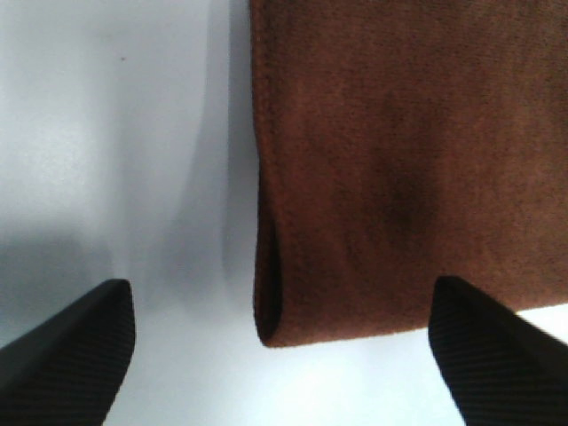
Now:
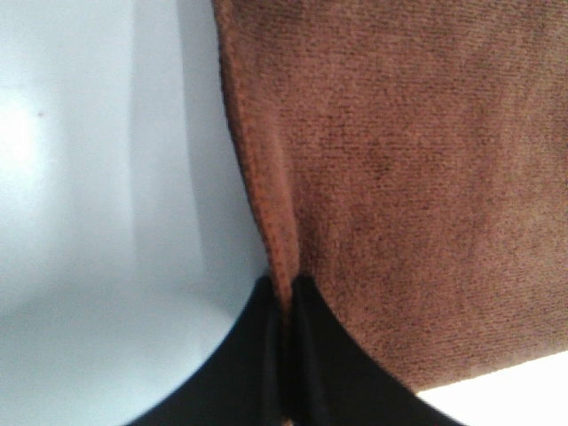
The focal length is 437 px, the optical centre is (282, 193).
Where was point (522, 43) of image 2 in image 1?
[518, 16]
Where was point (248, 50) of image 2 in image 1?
[285, 14]
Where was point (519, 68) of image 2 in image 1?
[516, 38]
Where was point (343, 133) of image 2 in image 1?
[363, 85]
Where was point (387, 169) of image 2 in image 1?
[401, 119]
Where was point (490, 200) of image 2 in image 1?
[494, 154]
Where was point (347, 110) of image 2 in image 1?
[366, 65]
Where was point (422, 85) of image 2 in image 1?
[430, 48]
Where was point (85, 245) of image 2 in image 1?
[152, 169]
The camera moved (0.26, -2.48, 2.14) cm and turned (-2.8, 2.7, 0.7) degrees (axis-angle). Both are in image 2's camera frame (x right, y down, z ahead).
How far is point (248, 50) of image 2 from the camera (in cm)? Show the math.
In image 1: (285, 14)
Lens distortion: small
With the camera's turn undone = (285, 14) rotated by (2.8, -2.7, -0.7) degrees = (262, -12)
Shift in y = -12 - 50 = -62 px
Pixels from centre = -12 - 193 = -205 px
Depth = (focal length · move down - pixels from centre · move ahead) / shift = (437 · (-2.48) - (-205) · 2.14) / (-62) = (-1083.76 - (-438.7)) / (-62) = -645.06 / (-62) = 10.4 cm
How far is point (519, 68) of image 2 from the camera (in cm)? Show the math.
In image 1: (516, 38)
Lens distortion: small
With the camera's turn undone = (516, 38) rotated by (2.8, -2.7, -0.7) degrees = (492, 15)
Shift in y = 15 - 68 = -53 px
Pixels from centre = 15 - 193 = -178 px
Depth = (focal length · move down - pixels from centre · move ahead) / shift = (437 · (-2.48) - (-178) · 2.14) / (-53) = (-1083.76 - (-380.92)) / (-53) = -702.84 / (-53) = 13.3 cm
